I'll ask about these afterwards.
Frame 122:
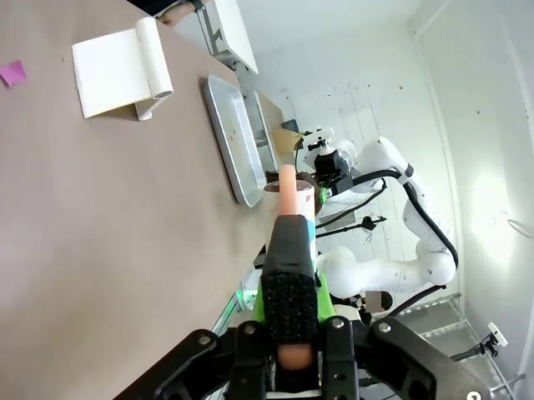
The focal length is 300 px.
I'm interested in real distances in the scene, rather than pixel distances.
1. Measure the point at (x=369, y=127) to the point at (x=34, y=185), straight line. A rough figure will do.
It comes to 393 cm.
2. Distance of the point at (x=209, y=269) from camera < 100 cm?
yes
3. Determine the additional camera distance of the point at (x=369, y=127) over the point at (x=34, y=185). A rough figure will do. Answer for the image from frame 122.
The point at (x=369, y=127) is 346 cm farther back.
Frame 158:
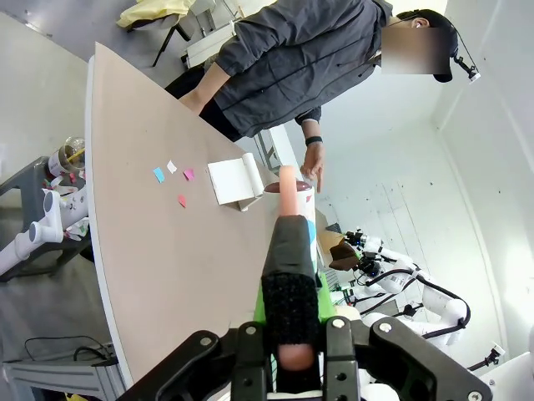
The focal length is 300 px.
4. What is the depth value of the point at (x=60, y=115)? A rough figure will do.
About 117 cm.
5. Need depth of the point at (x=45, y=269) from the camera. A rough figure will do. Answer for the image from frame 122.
The camera is 21 cm from the point at (x=45, y=269).
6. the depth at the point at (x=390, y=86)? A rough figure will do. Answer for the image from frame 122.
Estimated at 348 cm.
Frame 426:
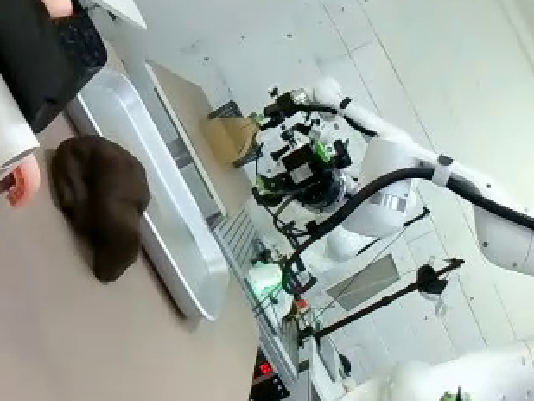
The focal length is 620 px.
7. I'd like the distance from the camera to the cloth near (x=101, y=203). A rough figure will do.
54 cm or so.
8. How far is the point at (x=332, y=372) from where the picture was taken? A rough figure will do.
The camera is 258 cm from the point at (x=332, y=372).
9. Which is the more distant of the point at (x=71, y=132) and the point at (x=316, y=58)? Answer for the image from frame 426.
Farther: the point at (x=316, y=58)
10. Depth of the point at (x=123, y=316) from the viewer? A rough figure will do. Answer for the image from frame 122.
About 29 cm.
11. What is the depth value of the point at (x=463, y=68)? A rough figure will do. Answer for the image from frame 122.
About 231 cm.
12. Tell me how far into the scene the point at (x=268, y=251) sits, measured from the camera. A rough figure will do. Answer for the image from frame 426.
About 262 cm from the camera.
